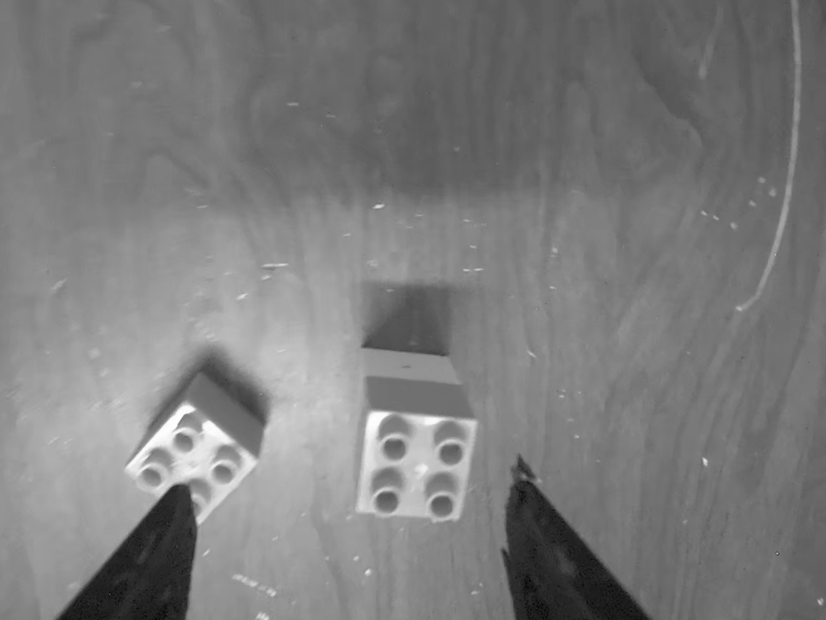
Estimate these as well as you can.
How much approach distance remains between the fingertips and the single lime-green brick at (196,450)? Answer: 4.5 cm
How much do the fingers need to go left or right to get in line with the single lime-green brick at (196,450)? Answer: left by 5.3 cm
